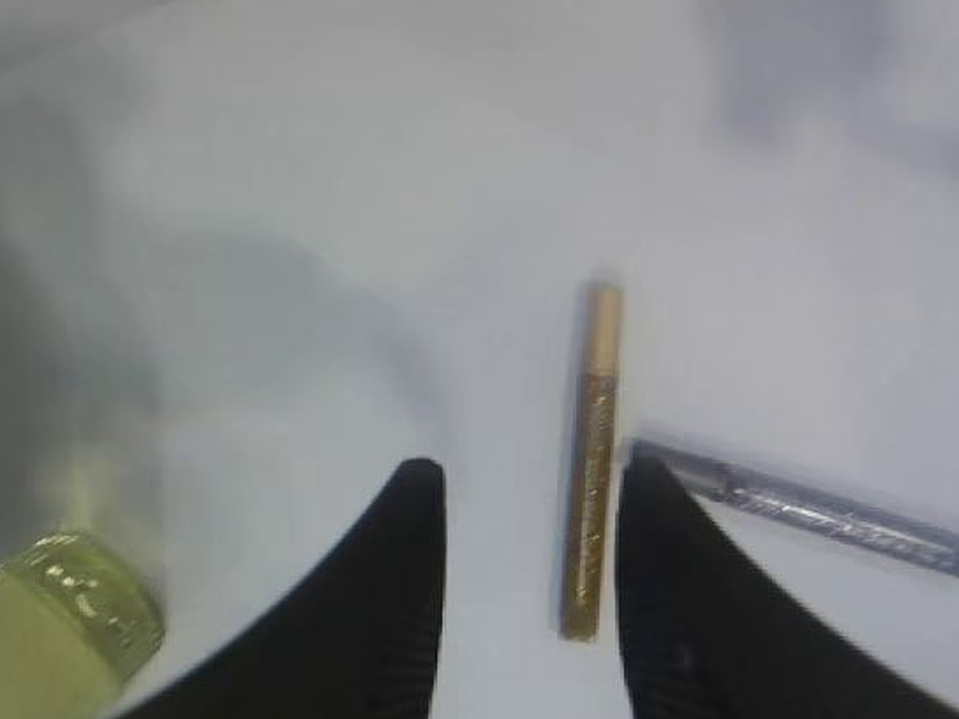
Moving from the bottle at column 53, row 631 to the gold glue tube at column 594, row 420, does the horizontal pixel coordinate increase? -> Yes
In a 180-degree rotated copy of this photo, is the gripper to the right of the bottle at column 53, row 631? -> No
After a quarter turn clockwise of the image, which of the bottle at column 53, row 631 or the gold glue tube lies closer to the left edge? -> The bottle
